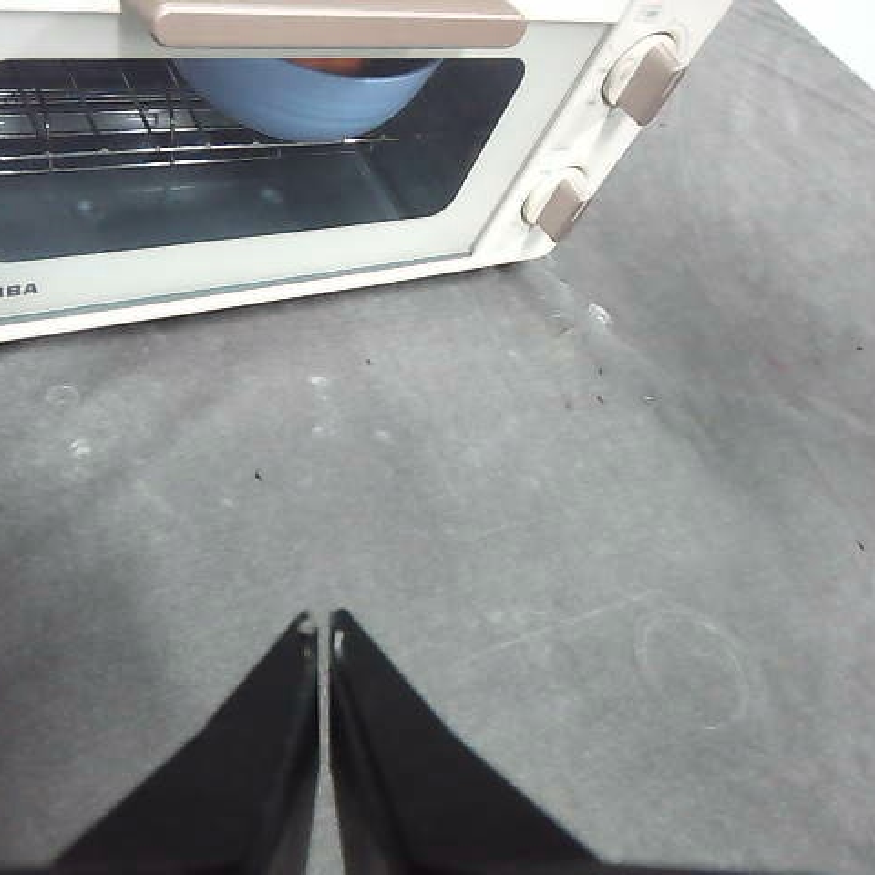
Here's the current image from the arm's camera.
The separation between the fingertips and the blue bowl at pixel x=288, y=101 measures 26 cm.
